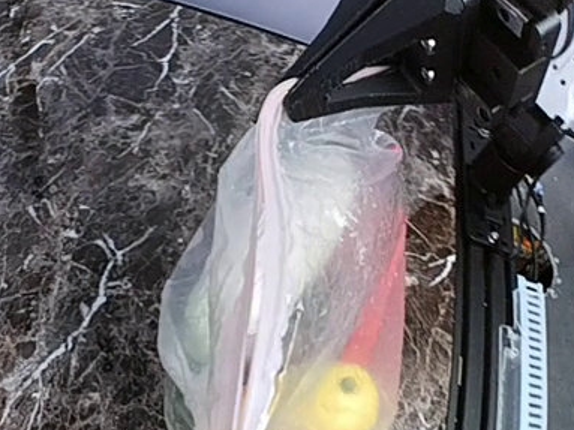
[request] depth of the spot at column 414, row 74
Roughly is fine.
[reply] 9 inches
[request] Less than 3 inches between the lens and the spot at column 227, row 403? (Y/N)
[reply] N
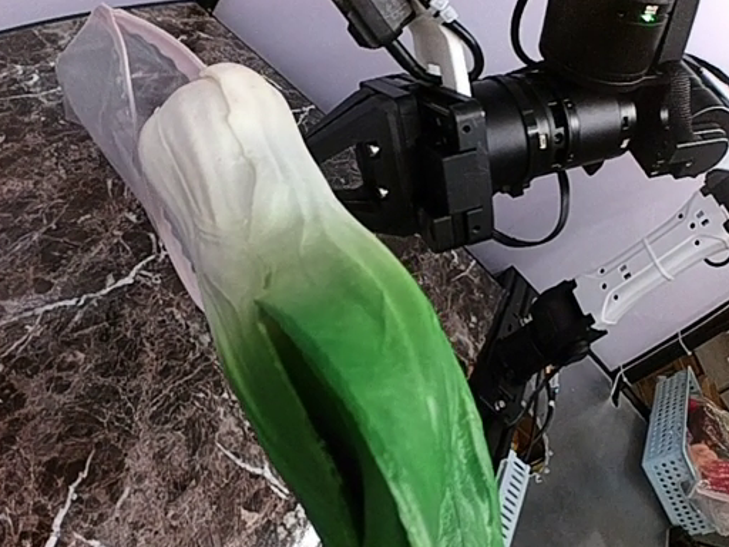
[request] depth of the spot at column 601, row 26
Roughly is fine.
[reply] 7 inches
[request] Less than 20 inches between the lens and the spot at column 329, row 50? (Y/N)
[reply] N
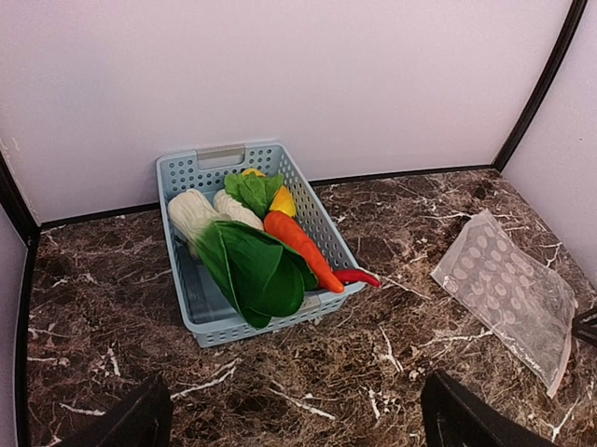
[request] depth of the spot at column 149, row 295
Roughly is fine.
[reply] 16 inches
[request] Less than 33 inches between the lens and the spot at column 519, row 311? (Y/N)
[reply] Y
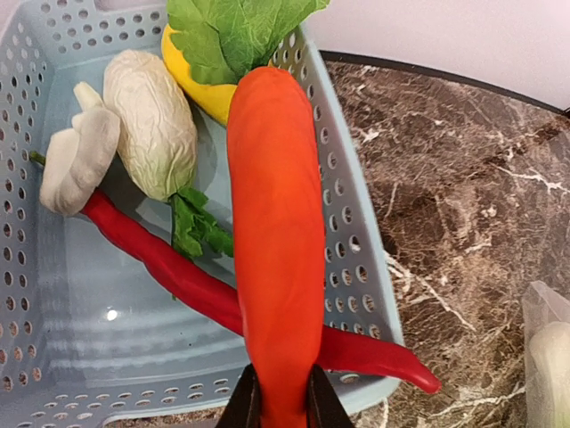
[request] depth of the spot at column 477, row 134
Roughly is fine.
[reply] 12 inches
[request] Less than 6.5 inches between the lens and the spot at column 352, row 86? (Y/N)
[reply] N
